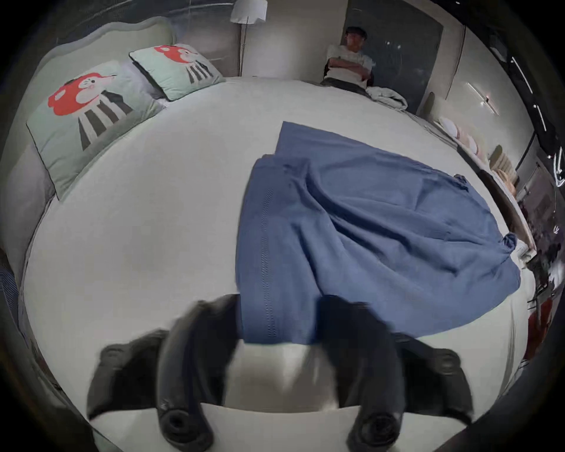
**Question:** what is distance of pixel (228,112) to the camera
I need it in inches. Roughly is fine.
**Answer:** 12 in

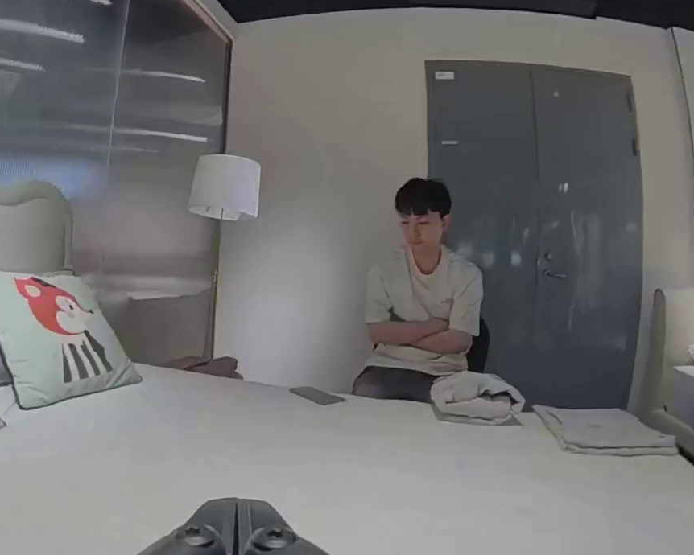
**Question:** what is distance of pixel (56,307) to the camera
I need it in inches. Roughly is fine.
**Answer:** 40 in

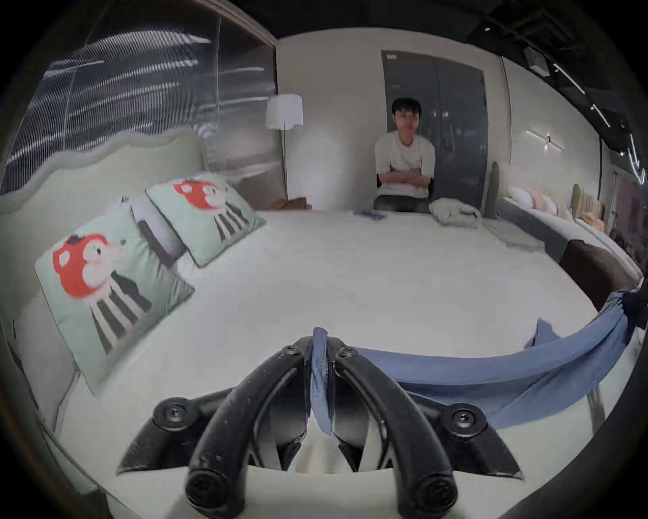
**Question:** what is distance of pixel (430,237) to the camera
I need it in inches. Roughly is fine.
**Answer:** 26 in

